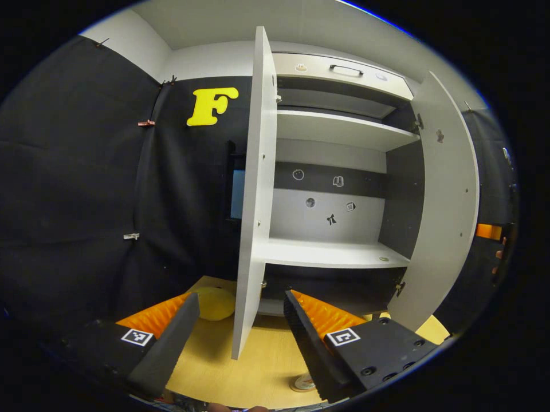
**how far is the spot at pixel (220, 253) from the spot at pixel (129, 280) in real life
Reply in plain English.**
Estimated: 57.1 centimetres.

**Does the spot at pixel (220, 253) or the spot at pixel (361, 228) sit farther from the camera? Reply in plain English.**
The spot at pixel (220, 253) is the more distant one.

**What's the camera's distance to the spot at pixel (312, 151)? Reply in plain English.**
I'd say 71.8 centimetres.

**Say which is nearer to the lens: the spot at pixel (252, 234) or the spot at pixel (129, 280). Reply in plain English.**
It's the spot at pixel (252, 234).

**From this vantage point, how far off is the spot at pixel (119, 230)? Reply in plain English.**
The camera is 65.2 centimetres from the spot at pixel (119, 230).

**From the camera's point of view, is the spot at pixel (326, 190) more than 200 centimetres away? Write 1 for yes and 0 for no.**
0

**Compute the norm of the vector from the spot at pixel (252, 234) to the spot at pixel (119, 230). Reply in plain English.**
It comes to 85.8 centimetres.

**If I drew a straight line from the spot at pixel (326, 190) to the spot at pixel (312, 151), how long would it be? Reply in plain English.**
That's roughly 18.6 centimetres.

